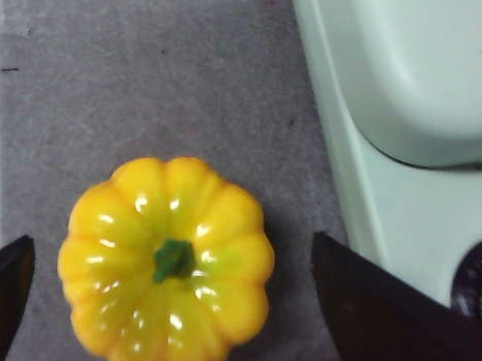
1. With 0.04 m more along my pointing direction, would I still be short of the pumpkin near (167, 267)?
nope
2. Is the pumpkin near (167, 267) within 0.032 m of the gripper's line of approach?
yep
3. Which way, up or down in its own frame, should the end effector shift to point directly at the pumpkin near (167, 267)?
down
